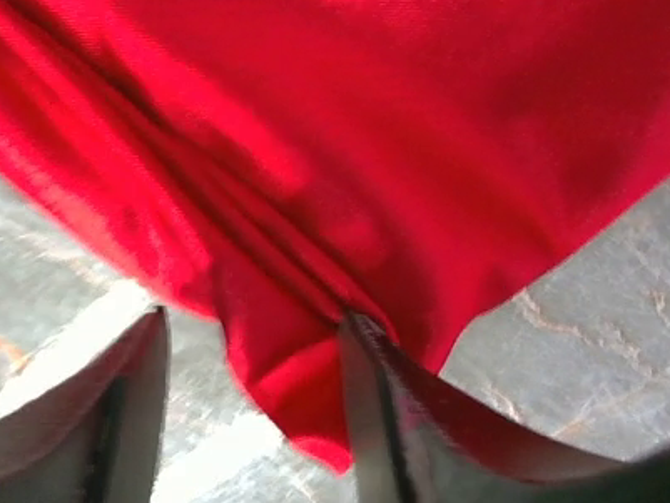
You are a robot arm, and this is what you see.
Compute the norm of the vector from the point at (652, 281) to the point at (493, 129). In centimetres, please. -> It's about 5.9 centimetres.
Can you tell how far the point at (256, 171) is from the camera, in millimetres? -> That's 145 millimetres.
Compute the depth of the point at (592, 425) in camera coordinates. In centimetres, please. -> Estimated at 19.1 centimetres.
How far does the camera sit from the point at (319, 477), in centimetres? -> Maybe 21.0 centimetres.
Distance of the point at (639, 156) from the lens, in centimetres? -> 14.4 centimetres, roughly.
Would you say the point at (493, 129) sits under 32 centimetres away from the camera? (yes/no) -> yes
